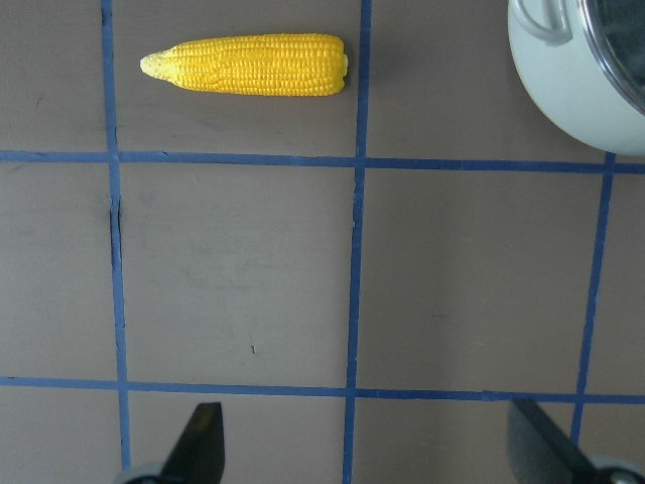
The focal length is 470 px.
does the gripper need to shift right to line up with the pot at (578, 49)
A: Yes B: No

A

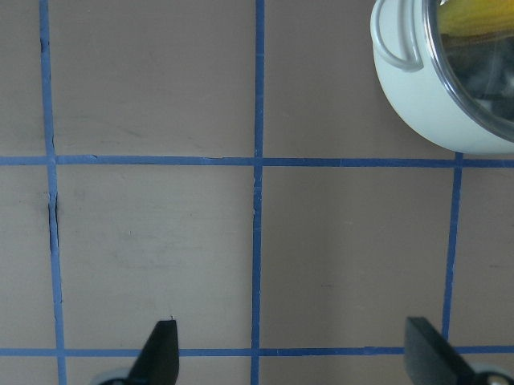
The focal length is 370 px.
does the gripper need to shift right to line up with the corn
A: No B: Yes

B

